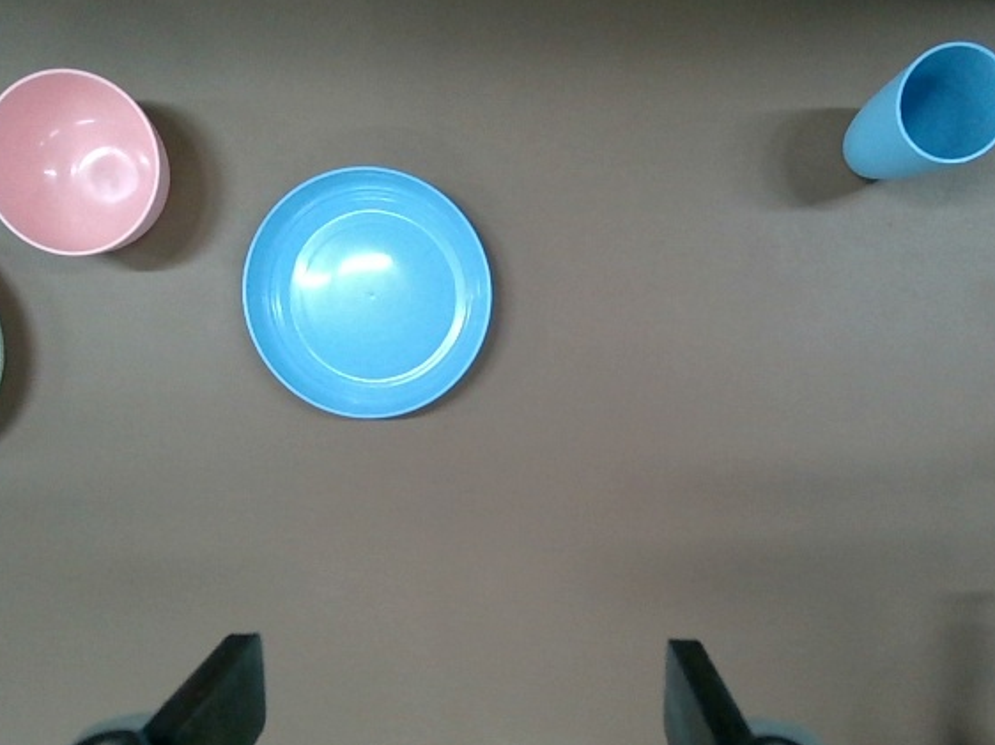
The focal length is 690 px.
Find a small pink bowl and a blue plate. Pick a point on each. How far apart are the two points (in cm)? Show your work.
Small pink bowl: pixel (73, 165), depth ≈ 54.3 cm
Blue plate: pixel (367, 278), depth ≈ 55.9 cm
Difference in the image plane ≈ 24.9 cm
Depth difference = 55.9 - 54.3 = 1.6 cm
Total distance = √(difference in the image plane² + depth difference²) = √(24.9² + 1.6²) = 25.0 cm
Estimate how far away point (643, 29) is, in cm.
54.7
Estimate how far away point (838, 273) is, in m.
0.565
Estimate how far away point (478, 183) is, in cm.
55.9
